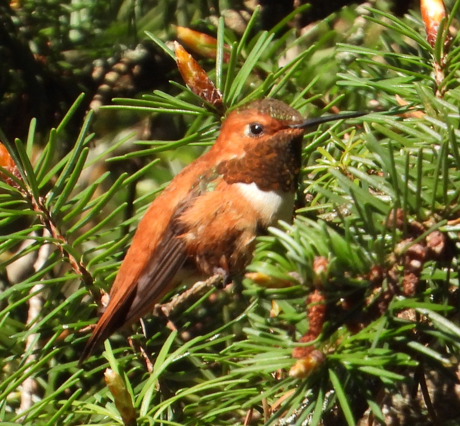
the hummingbird at x=213, y=211, width
Use cm.
2.3 centimeters
What's the grasp width for the reddish bud at x=197, y=77 (cm)?
0.4 centimeters
Determine the length of the reddish bud at x=197, y=77. Use cm.
1.5 centimeters
How much distance lies between the reddish bud at x=197, y=77 and the hummingbird at x=213, y=211, point to point (cm)?
3.5 centimeters
